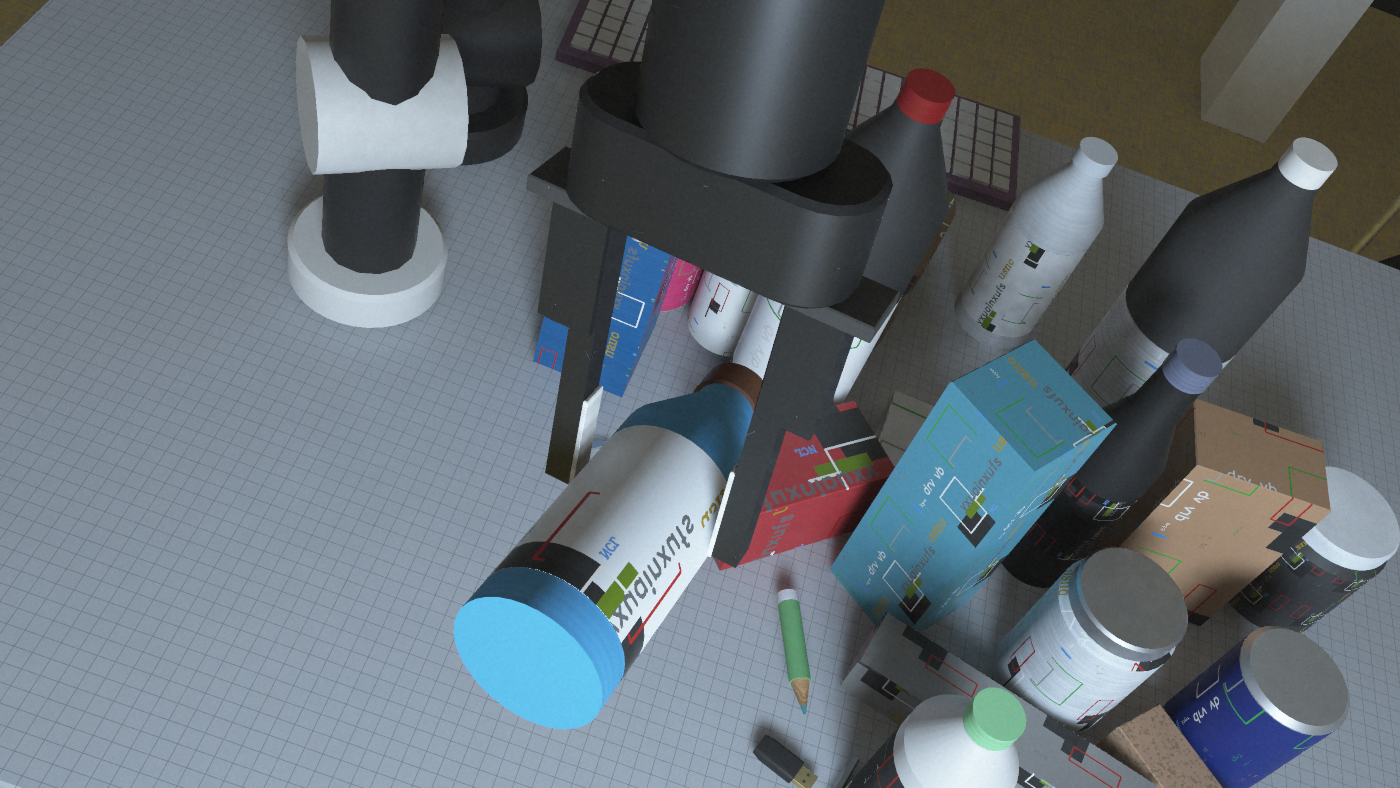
1. Who's closer to the camera, the bottle at [1036, 248] or point [874, 96]?
bottle at [1036, 248]
2. Tell me how far into the scene the box at [970, 487] sits, measured from the camera. Use inches. Leave out the unit.
30.7
3. Estimate the distance from the camera to the jar at [1093, 637]. Use inches. Leave out the unit.
31.6
4. Am I right that point [755, 512] is closer to the camera than point [855, 464], or not?
yep
